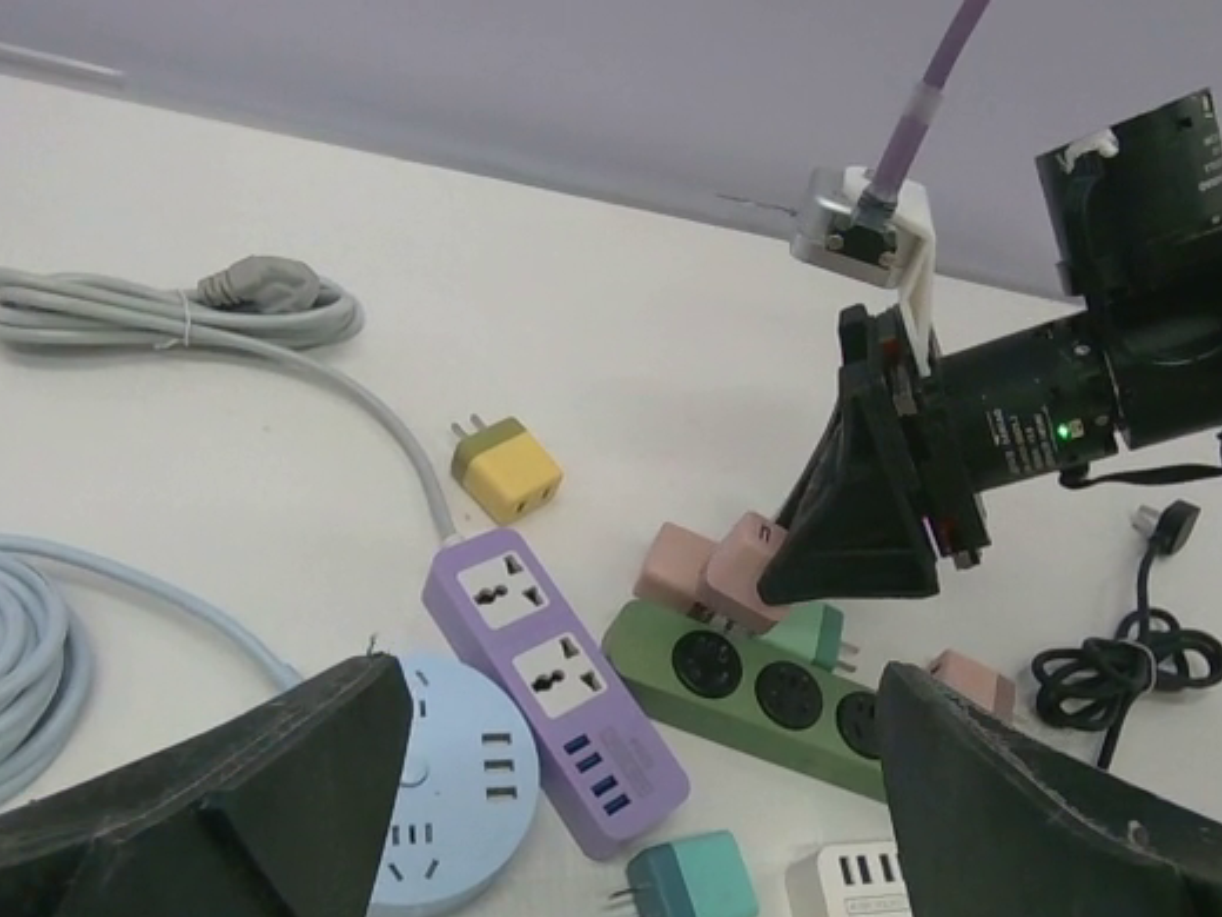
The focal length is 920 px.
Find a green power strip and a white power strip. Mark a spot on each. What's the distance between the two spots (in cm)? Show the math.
Green power strip: pixel (722, 687), depth ≈ 44.6 cm
White power strip: pixel (849, 899), depth ≈ 41.0 cm
Difference across the image ≈ 10.6 cm
Depth difference = 44.6 - 41.0 = 3.6 cm
Distance = √(difference across the image² + depth difference²) = √(10.6² + 3.6²) = 11.2 cm
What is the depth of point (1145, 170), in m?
0.30
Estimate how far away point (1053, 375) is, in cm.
33.1
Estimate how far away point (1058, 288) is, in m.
0.87
